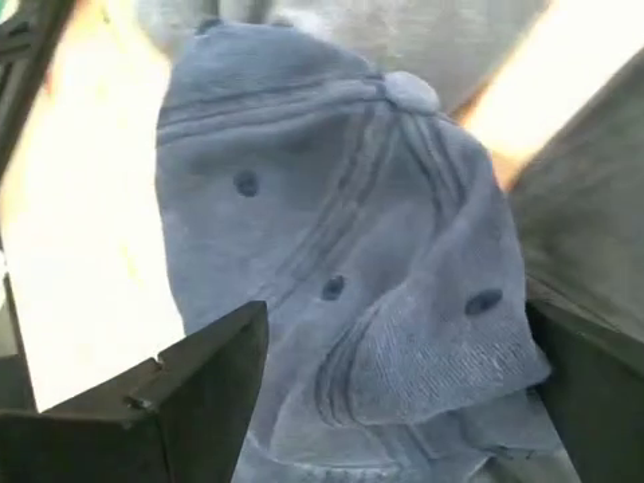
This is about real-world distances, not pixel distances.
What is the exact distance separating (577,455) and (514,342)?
1.01 inches

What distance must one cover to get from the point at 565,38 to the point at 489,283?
4.11 inches

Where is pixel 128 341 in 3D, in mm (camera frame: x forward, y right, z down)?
(340, -145, 75)

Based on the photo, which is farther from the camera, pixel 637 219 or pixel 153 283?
pixel 153 283

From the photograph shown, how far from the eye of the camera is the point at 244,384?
0.090 m

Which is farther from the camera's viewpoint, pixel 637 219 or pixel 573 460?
pixel 637 219

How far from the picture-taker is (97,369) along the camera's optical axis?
0.370 m

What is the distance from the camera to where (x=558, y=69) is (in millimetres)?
148

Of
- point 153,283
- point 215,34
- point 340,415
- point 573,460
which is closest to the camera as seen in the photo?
point 573,460

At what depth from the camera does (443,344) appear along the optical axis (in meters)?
0.103

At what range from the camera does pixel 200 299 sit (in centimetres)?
16.8

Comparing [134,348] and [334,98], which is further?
[134,348]

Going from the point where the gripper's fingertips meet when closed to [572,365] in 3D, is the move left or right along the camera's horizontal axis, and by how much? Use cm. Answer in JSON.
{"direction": "right", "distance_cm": 2.8}

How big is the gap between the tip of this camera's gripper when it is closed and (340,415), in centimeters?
3.7

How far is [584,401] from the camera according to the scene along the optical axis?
0.077m

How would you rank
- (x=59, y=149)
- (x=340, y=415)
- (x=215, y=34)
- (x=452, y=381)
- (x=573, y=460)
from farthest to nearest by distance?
1. (x=59, y=149)
2. (x=215, y=34)
3. (x=340, y=415)
4. (x=452, y=381)
5. (x=573, y=460)

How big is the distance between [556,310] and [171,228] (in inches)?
5.33

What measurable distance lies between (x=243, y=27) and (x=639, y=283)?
0.150m

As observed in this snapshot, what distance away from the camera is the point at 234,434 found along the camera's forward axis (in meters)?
0.086

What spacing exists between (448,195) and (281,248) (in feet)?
0.201

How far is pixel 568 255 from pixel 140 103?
32.6 centimetres

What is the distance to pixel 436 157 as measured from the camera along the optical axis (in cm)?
11.2

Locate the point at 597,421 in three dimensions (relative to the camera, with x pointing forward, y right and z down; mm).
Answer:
(74, 50, 33)

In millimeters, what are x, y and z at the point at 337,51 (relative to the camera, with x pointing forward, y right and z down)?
(131, 5, -57)

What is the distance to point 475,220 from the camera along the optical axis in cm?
10.5

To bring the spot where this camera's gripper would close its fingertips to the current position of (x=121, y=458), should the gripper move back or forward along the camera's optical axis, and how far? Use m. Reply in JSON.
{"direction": "back", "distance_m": 0.055}

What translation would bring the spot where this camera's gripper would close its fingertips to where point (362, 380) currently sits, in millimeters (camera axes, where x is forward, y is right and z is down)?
(7, -9, 18)
